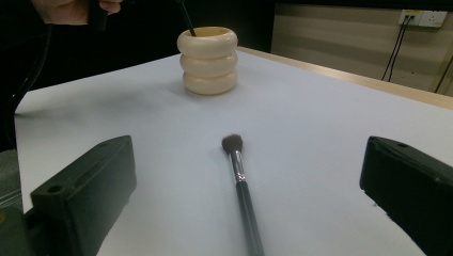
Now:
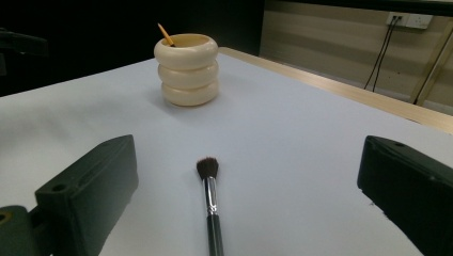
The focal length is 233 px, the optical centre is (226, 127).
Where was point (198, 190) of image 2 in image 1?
[224, 163]
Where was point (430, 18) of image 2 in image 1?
[444, 16]
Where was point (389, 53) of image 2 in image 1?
[402, 53]
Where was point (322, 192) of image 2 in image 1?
[345, 165]
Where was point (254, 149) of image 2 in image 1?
[276, 130]
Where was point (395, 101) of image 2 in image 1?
[413, 90]
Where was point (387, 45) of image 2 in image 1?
[400, 45]
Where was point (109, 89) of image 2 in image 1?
[132, 82]
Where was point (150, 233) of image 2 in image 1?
[181, 199]
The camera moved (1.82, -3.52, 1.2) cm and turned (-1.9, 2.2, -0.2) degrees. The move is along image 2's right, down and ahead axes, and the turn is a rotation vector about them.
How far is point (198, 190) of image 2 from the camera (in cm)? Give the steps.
In image 1: (224, 163)
Lens distortion: small
Corrected for the turn = (224, 163) rotated by (1.9, -2.2, 0.2) degrees = (215, 155)
Shift in y = 155 - 190 = -35 px
Pixels from centre = 155 - 127 = 28 px
Depth = (focal length * move down - pixels from centre * move ahead) / shift = (233 * (-3.52) - 28 * 1.2) / (-35) = (-820.16 - 33.6) / (-35) = -853.76 / (-35) = 24.4 cm
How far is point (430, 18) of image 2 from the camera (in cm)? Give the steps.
In image 1: (444, 16)
Lens distortion: small
Corrected for the turn = (444, 16) rotated by (1.9, -2.2, 0.2) degrees = (431, 11)
Shift in y = 11 - 18 = -7 px, too small to triangulate
Depth ~ 105.3 cm
